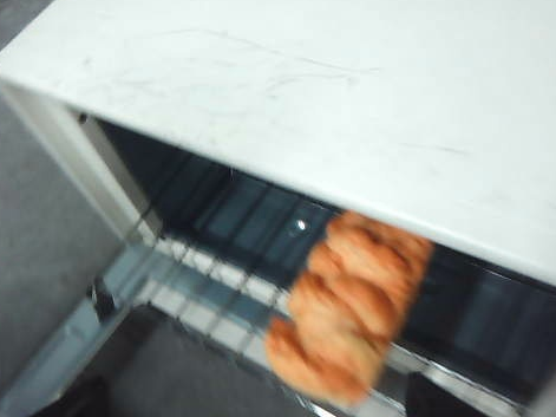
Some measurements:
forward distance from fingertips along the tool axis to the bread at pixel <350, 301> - 119 mm
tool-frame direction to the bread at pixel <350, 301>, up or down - down
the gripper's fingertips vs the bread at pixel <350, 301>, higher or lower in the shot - lower
